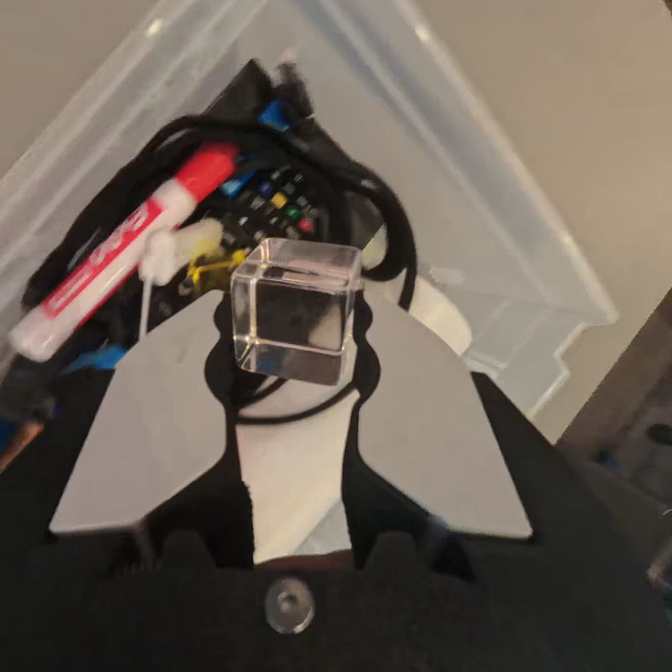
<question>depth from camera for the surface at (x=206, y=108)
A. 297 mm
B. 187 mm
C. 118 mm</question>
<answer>B</answer>
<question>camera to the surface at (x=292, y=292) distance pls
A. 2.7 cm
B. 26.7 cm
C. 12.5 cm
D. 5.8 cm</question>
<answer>C</answer>
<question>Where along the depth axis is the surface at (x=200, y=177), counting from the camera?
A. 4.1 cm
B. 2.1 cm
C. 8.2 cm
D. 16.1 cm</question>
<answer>D</answer>
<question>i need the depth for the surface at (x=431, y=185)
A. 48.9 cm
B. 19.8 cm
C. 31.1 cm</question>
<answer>B</answer>
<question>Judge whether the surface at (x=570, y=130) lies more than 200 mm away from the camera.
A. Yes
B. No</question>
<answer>A</answer>
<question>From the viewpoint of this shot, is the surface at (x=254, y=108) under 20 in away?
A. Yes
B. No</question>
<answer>A</answer>
